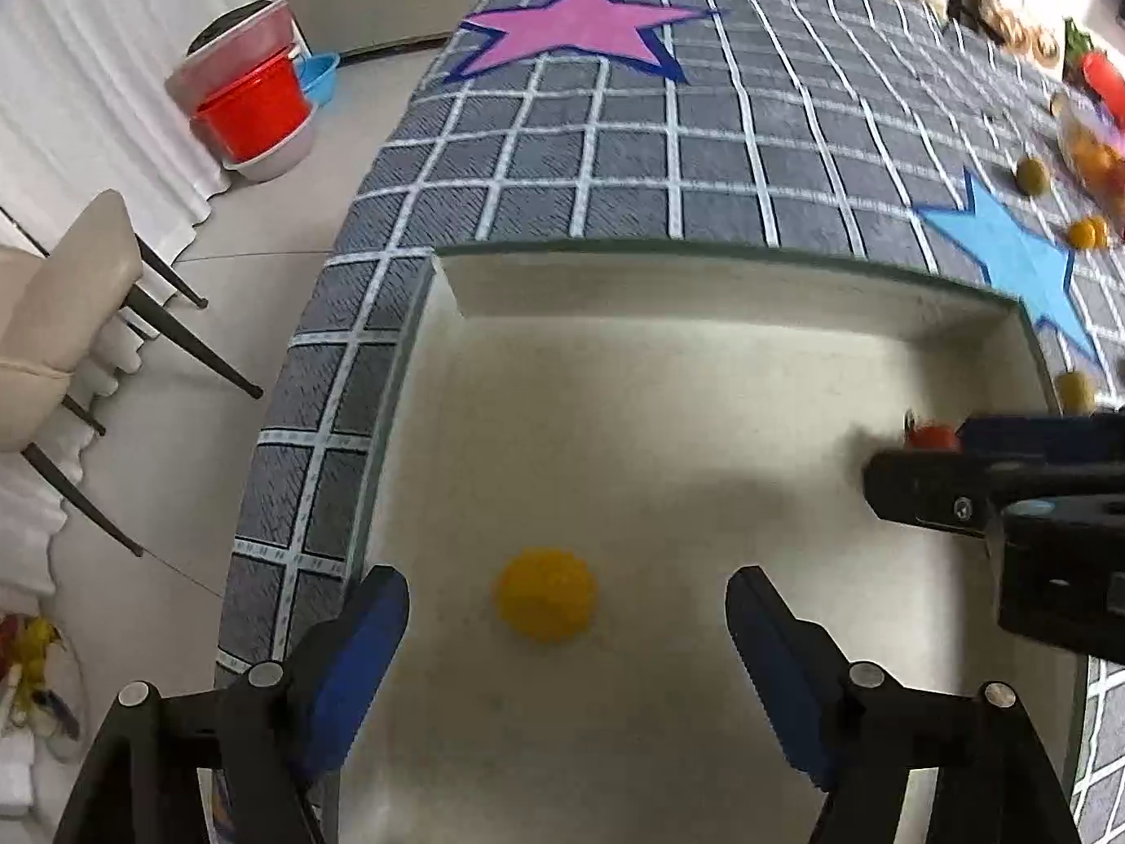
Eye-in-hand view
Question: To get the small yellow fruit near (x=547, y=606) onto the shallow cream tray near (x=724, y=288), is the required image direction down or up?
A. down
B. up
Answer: B

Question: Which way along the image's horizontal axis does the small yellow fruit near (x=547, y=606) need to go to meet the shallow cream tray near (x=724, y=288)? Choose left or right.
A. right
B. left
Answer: A

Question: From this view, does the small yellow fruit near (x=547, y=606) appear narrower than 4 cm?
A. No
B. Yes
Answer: B

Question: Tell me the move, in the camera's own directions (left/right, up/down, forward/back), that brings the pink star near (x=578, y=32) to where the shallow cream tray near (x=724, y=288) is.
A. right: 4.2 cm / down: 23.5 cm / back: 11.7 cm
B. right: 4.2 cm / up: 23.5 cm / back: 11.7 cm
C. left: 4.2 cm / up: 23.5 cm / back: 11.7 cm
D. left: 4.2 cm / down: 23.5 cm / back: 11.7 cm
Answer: A

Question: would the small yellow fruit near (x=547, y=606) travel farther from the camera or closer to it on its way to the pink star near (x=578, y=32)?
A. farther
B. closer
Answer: A

